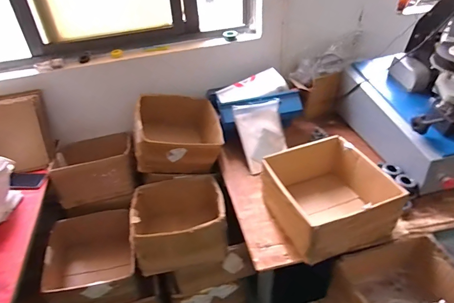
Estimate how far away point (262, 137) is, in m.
1.314
